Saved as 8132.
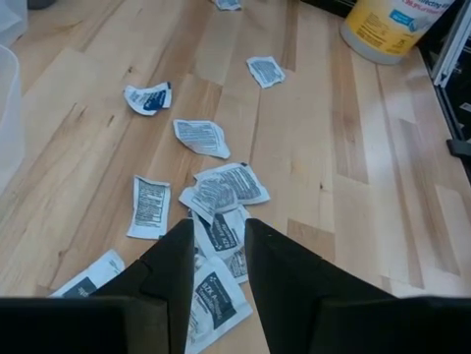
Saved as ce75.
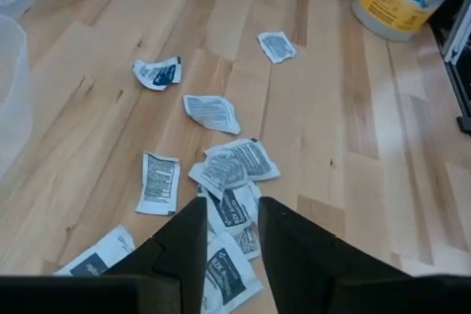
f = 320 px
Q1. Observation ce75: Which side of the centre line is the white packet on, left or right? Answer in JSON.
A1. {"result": "left"}

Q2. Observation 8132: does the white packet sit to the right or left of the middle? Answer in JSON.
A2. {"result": "left"}

